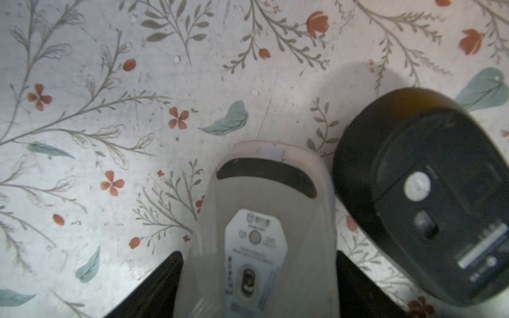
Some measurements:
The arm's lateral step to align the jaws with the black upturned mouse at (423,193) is 6.3 centimeters to the right.
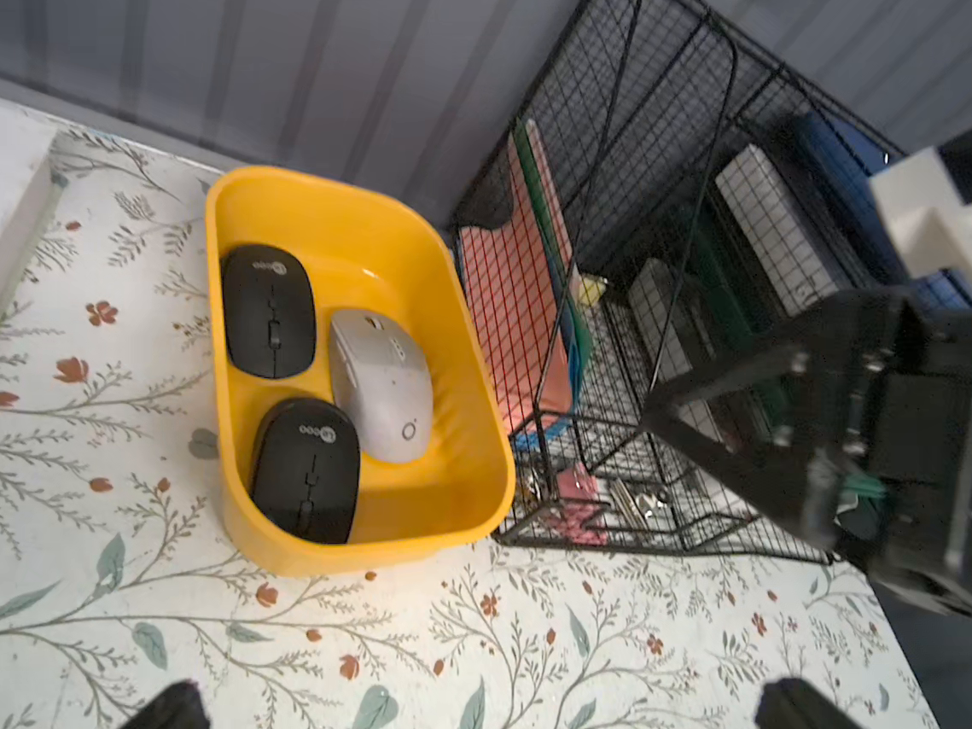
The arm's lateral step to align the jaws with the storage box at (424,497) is 3.4 centimeters to the left.
